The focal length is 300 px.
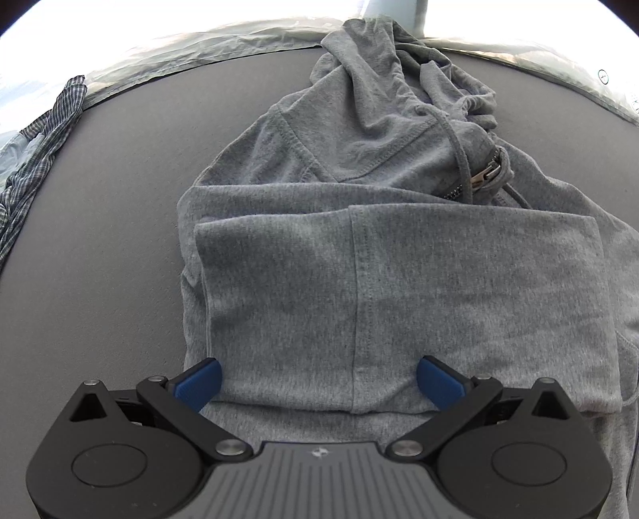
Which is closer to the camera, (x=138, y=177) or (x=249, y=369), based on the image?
(x=249, y=369)

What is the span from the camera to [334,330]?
0.14 m

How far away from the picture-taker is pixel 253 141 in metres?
0.18

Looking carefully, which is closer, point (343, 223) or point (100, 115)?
point (343, 223)

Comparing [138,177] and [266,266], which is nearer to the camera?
[266,266]

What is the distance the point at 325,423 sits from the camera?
13.6 cm

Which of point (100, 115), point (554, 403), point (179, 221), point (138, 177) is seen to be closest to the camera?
point (554, 403)

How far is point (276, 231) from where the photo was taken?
0.14 metres

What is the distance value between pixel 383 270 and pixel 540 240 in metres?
0.10

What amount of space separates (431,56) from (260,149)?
220 millimetres

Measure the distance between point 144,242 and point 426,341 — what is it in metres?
0.20

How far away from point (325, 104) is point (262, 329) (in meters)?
0.15

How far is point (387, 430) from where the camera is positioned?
0.13 metres

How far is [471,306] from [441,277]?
0.02 m

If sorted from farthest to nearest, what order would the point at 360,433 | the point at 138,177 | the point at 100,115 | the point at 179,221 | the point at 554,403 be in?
the point at 100,115 > the point at 138,177 > the point at 179,221 > the point at 360,433 > the point at 554,403

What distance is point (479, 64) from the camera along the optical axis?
0.852 feet

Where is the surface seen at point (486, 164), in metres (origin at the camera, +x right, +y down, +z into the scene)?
(0.095, -0.072, 0.139)

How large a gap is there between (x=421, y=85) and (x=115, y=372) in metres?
0.34

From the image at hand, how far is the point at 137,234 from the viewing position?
20.1 cm

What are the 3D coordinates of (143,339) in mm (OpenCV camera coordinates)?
(-116, 33, 171)

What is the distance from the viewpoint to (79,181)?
241 millimetres

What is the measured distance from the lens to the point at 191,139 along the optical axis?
0.23 m

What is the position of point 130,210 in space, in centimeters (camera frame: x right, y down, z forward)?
(-16.1, -6.8, 21.1)
